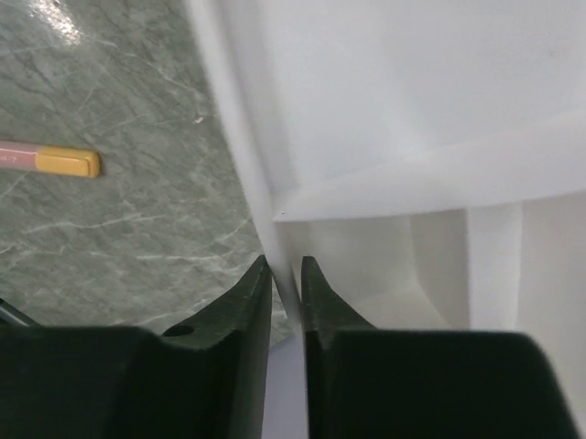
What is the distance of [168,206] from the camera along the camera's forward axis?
0.348m

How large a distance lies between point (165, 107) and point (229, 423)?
11.55 inches

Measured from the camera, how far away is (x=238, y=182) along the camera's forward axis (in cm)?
34.7

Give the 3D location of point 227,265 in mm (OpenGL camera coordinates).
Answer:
(-78, -51, -386)

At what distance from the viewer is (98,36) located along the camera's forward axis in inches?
10.99

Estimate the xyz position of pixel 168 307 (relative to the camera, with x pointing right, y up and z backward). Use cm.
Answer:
(-14.7, -10.0, -39.9)

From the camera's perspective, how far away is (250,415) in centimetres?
8.2

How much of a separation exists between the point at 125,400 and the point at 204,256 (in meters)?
0.355

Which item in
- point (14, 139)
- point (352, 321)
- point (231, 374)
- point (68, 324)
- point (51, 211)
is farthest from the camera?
point (68, 324)

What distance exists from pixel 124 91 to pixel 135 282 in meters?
0.194

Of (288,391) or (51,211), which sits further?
(288,391)

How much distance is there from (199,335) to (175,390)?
0.024m

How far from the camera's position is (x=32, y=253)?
0.349m

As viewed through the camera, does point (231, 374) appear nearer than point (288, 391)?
Yes

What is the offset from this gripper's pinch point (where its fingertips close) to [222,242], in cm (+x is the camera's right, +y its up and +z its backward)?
(-7.4, -0.8, -22.4)

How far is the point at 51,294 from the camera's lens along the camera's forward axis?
0.371 m

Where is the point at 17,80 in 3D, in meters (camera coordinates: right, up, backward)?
(-0.225, 0.109, -0.285)

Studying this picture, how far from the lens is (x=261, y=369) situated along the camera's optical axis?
0.102 metres

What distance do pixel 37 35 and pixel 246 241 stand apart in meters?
0.243

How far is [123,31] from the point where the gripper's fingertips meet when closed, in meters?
0.249

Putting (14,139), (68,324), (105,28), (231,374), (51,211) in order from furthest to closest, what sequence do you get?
(68,324) > (51,211) > (14,139) > (105,28) > (231,374)

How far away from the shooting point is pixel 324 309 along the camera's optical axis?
87 millimetres

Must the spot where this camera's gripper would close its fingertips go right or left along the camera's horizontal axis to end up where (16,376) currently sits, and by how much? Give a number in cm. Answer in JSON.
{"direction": "left", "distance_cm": 1.9}

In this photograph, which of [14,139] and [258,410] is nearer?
[258,410]

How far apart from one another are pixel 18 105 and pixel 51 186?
71 millimetres

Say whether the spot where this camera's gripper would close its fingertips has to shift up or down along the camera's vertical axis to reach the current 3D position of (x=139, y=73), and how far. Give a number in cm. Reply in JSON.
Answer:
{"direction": "up", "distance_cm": 13.7}

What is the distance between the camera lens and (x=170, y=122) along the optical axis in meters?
0.314
